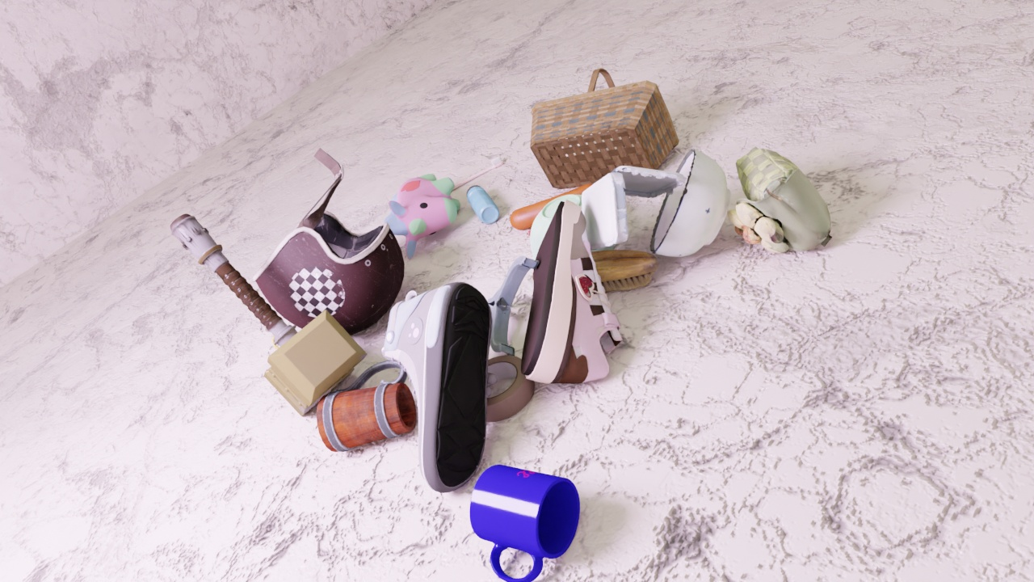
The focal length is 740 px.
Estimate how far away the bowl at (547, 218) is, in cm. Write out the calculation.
Edges: (581, 196), (530, 252)
True span across the line of sight ≈ 12.2 cm
Apparent span = √((581 − 530)² + (252 − 196)²) = 76 px
Depth = focal length × true span / apparent span = 740 × 12.2 / 76 = 118.8 cm
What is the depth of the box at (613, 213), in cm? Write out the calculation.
Edges: (666, 171), (591, 250)
True span across the line of sight ≈ 15.0 cm
Apparent span = √((666 − 591)² + (250 − 171)²) = 109 px
Depth = focal length × true span / apparent span = 740 × 15.0 / 109 = 101.8 cm
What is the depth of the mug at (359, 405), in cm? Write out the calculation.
Edges: (316, 422), (412, 394)
True span across the line of sight ≈ 13.5 cm
Apparent span = √((412 − 316)² + (422 − 394)²) = 100 px
Depth = focal length × true span / apparent span = 740 × 13.5 / 100 = 99.9 cm
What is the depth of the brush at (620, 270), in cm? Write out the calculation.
Edges: (597, 269), (656, 266)
True span across the line of sight ≈ 8.7 cm
Apparent span = √((656 − 597)² + (269 − 266)²) = 59 px
Depth = focal length × true span / apparent span = 740 × 8.7 / 59 = 109.1 cm
